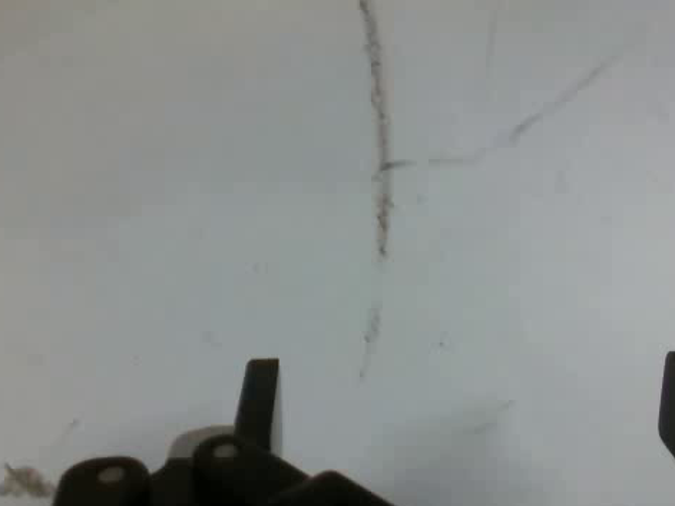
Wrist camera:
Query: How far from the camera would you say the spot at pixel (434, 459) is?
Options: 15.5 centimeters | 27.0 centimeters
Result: 27.0 centimeters
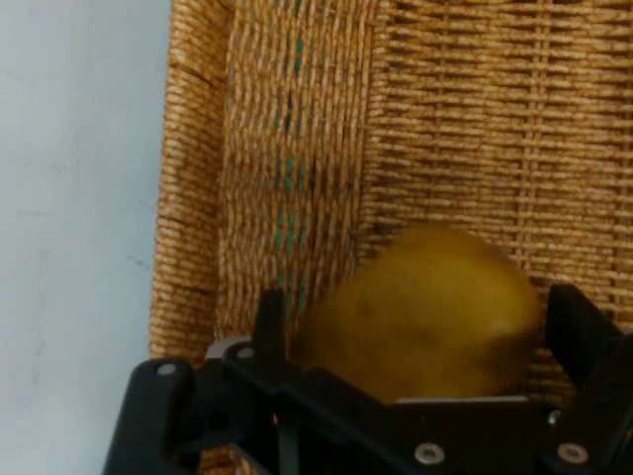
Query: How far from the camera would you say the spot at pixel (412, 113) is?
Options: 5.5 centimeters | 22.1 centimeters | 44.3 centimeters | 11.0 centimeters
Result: 22.1 centimeters
